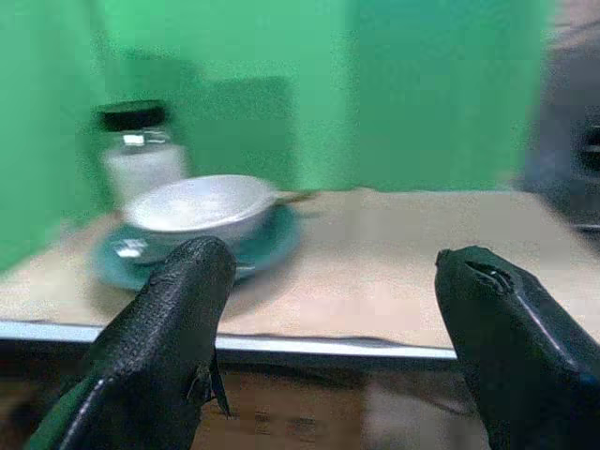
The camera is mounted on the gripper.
the spot at pixel (381,269) depth (from camera) (centimetres)	37.8
the spot at pixel (109,154) depth (from camera) (centimetres)	51.2
the spot at pixel (395,189) depth (from camera) (centimetres)	56.8
the spot at pixel (139,137) depth (from camera) (centimetres)	50.7
the spot at pixel (305,340) depth (from camera) (centimetres)	29.4
the spot at pixel (324,278) depth (from camera) (centimetres)	36.7
